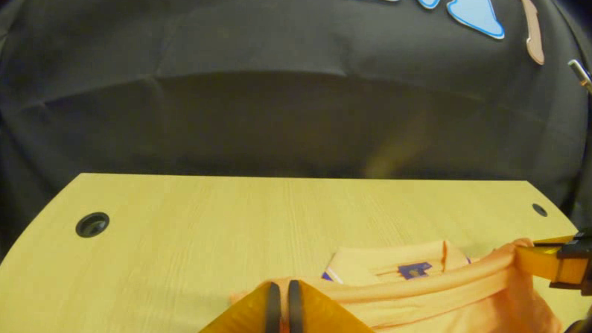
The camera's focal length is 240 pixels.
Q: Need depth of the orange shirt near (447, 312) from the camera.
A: Roughly 0.157 meters
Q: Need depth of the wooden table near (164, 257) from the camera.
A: Roughly 0.219 meters
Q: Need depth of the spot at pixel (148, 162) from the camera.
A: Roughly 0.391 meters
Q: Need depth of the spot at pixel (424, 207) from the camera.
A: Roughly 0.347 meters
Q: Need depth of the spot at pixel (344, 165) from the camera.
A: Roughly 0.416 meters
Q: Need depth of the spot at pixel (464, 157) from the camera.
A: Roughly 0.416 meters
